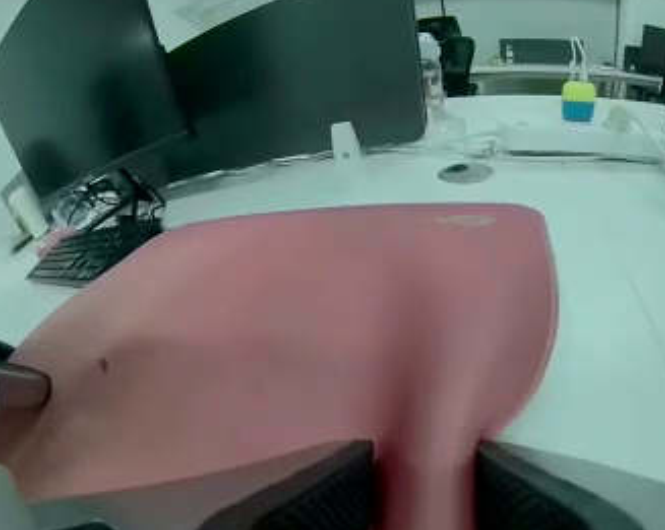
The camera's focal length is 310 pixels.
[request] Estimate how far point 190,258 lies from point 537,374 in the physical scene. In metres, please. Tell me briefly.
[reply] approx 0.256 meters
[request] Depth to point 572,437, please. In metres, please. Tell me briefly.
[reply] Somewhere near 0.090 meters.
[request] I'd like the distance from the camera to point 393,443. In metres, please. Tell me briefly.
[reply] I'd say 0.102 meters.
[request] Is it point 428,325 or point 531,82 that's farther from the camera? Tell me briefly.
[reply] Point 531,82, by depth.
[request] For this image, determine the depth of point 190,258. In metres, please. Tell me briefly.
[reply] I'd say 0.254 meters.
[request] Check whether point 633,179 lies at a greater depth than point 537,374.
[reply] yes
